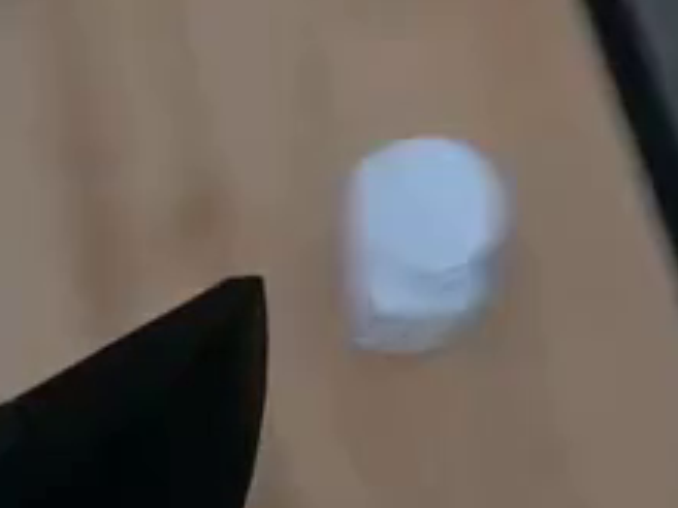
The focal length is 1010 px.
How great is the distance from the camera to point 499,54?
0.376m

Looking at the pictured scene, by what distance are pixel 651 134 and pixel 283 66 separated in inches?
5.56

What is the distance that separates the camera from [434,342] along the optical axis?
33.8cm

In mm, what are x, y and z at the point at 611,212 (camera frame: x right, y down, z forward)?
(100, -15, 359)

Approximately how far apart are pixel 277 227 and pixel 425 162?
0.096m

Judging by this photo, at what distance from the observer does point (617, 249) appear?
355mm

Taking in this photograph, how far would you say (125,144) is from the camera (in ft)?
1.185

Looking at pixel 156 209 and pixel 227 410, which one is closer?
pixel 227 410

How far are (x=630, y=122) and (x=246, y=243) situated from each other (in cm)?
15.0

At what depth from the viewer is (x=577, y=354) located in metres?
0.344

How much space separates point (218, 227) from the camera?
0.353 meters

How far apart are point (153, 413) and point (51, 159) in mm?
296

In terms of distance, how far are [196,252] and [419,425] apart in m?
0.095

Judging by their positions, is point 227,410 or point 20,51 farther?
point 20,51

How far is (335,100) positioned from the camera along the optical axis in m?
0.368

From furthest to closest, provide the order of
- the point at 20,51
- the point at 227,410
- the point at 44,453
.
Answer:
the point at 20,51, the point at 227,410, the point at 44,453

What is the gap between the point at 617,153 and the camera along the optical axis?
14.42 inches

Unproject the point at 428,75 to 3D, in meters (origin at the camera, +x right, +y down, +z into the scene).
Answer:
(0.034, -0.067, 0.373)

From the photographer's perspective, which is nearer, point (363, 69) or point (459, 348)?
point (459, 348)

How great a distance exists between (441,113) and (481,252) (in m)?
0.114

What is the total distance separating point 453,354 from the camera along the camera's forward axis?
34.3cm

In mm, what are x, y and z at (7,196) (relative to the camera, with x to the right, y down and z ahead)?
(-110, -20, 354)

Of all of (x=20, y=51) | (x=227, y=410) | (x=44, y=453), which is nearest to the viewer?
(x=44, y=453)
